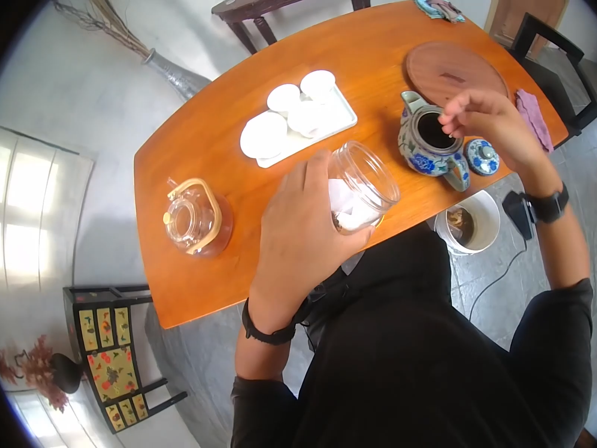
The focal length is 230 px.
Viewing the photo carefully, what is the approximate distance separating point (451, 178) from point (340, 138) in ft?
0.692

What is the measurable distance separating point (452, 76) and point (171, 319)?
34.23 inches

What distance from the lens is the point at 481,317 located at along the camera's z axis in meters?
0.810

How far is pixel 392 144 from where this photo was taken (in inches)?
14.46

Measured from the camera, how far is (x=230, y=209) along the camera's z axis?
17.21 inches

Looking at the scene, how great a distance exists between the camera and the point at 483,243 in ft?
2.603

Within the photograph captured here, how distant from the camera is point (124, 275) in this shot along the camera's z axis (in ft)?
3.868

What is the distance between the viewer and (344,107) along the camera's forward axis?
382mm

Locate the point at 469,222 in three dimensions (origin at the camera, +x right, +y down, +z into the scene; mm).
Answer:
(816, -11, 882)

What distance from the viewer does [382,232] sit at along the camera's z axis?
1.174 feet

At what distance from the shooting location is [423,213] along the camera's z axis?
34.1cm

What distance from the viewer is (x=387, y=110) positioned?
378 mm

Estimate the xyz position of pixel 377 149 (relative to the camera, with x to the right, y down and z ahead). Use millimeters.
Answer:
(140, -137, 383)

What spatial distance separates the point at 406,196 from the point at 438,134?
0.120 m

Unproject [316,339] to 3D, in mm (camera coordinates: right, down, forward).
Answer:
(43, 309, 557)

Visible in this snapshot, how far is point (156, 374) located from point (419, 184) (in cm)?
231.2
